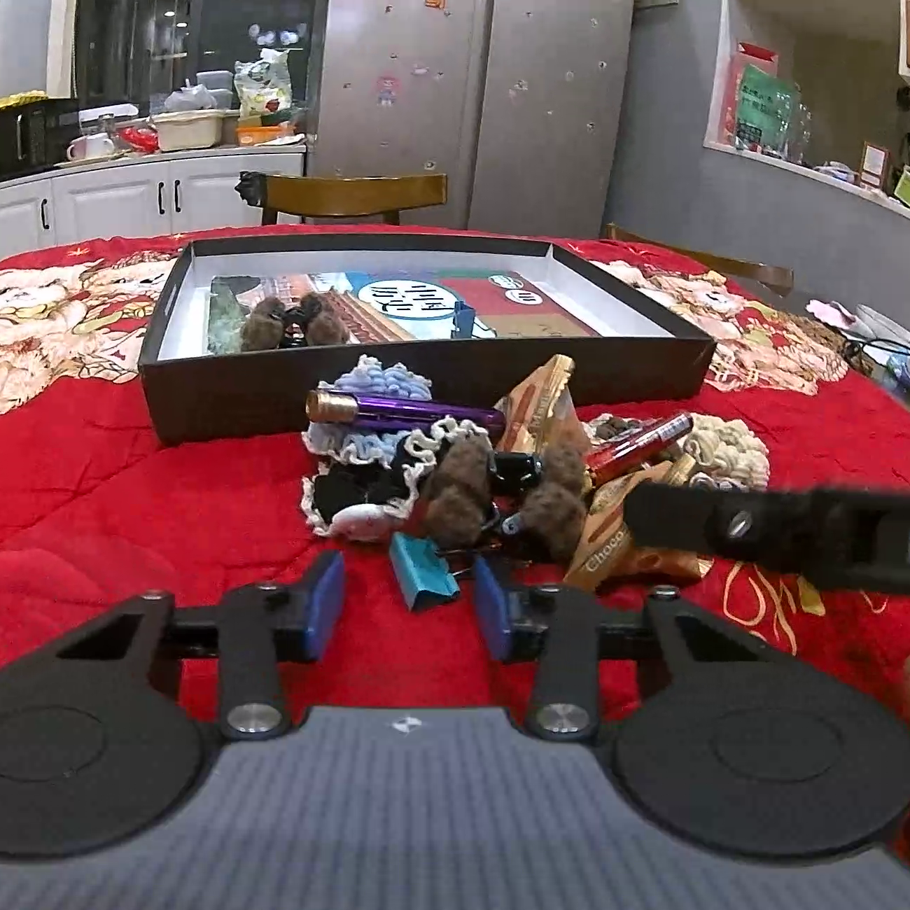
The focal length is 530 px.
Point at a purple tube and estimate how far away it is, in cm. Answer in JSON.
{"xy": [326, 406], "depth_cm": 18.8}
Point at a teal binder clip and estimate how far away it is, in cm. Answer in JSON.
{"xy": [428, 582], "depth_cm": 15.7}
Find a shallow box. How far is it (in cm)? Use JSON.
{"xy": [400, 285], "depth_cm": 38.7}
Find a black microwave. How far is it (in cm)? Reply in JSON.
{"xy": [19, 140], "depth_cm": 115.9}
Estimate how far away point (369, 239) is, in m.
0.40
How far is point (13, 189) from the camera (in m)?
1.25
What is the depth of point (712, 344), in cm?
27.7
